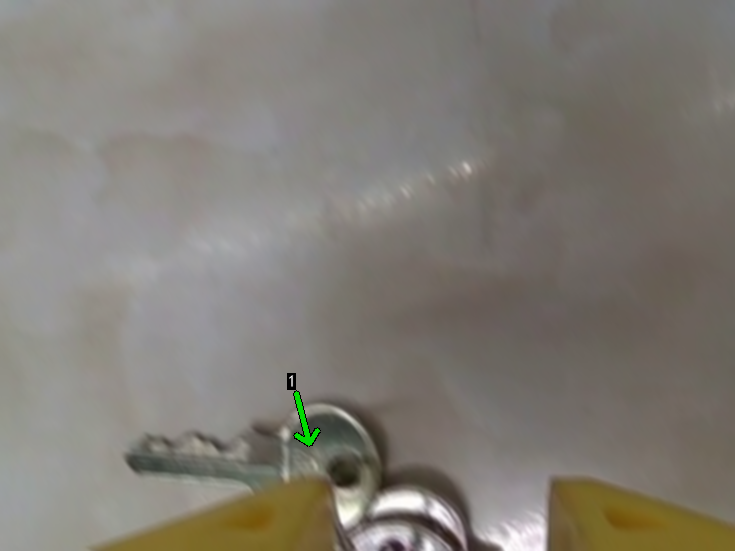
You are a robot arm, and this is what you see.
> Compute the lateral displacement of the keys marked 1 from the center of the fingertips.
20 mm to the left
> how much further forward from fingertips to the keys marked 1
Roughly 28 mm
